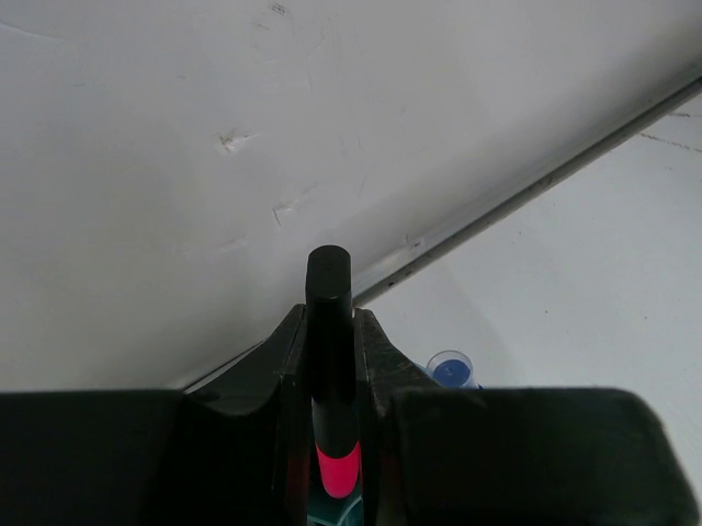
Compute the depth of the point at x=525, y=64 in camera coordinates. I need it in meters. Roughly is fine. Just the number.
0.23
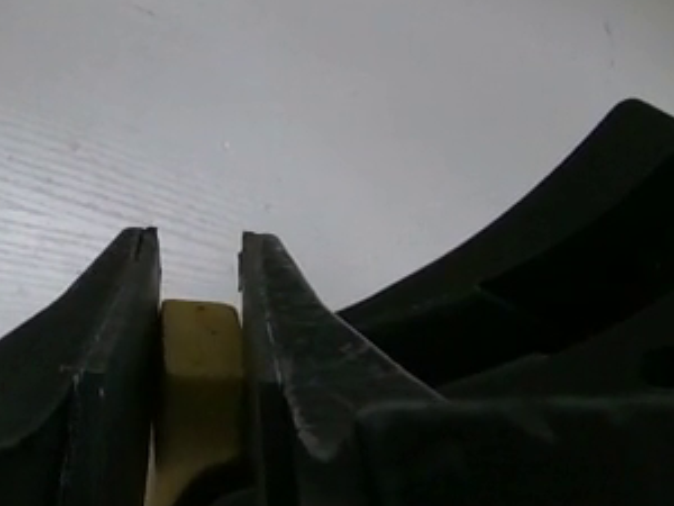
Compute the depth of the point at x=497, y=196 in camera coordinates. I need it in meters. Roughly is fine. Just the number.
0.62
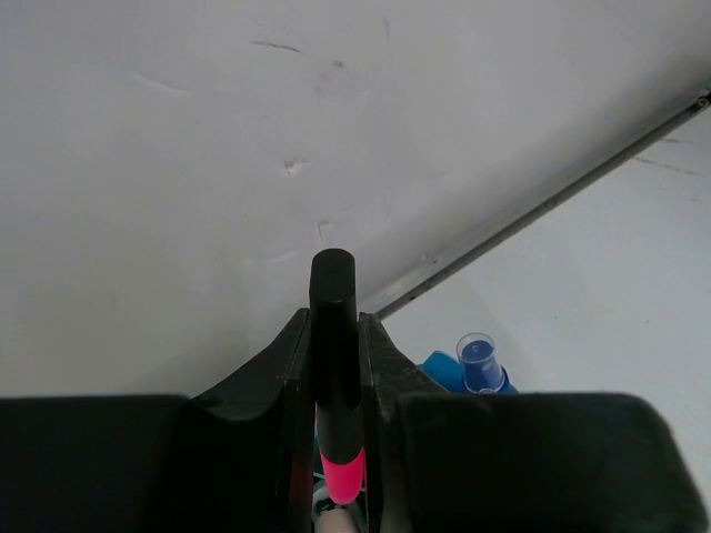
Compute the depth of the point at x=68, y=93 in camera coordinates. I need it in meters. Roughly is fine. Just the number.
0.13
